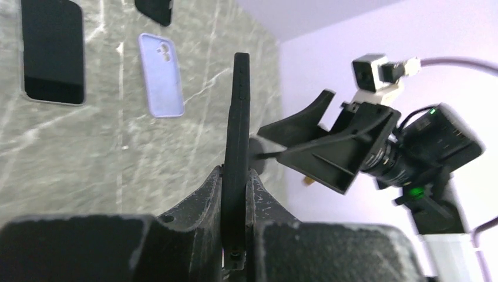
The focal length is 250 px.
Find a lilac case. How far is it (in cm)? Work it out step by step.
Position in the image: (158, 54)
Edges: (155, 35), (168, 117)
Size in the image = √((168 - 155)² + (117 - 35)²) = 83 px
True size ≈ 15.5 cm
Depth = focal length · true size / size in the image = 250 · 15.5 / 83 = 46.7 cm
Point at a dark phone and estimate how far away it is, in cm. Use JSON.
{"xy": [52, 17], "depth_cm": 33.5}
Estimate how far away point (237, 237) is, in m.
0.114
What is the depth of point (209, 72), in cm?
60.4
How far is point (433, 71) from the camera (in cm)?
71.1
